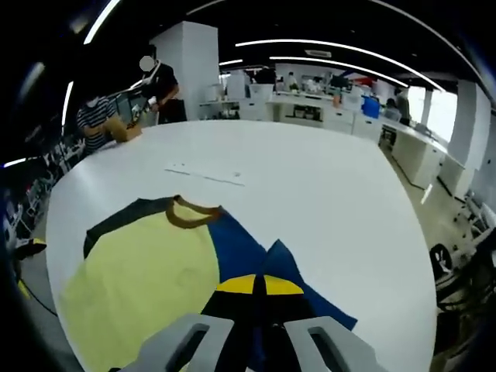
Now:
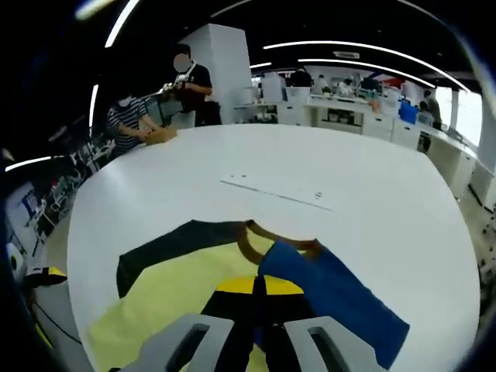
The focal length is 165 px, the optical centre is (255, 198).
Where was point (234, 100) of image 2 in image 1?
[200, 97]
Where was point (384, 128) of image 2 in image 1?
[344, 122]
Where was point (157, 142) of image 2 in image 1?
[123, 140]
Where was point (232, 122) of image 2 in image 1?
[196, 118]
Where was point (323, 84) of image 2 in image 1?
[292, 81]
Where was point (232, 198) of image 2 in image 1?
[171, 181]
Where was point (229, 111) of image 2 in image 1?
[194, 108]
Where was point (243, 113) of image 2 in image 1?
[208, 110]
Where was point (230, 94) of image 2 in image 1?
[197, 91]
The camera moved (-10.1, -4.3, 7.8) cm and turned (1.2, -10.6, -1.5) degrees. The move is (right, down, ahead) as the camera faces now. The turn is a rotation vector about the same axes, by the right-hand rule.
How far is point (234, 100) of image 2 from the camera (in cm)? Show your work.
Match in image 1: (200, 97)
Lens distortion: too large to triangulate
Estimated depth ≈ 247.6 cm
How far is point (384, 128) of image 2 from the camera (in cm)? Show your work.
Match in image 1: (344, 122)
Lens distortion: too large to triangulate
Estimated depth ≈ 139.0 cm
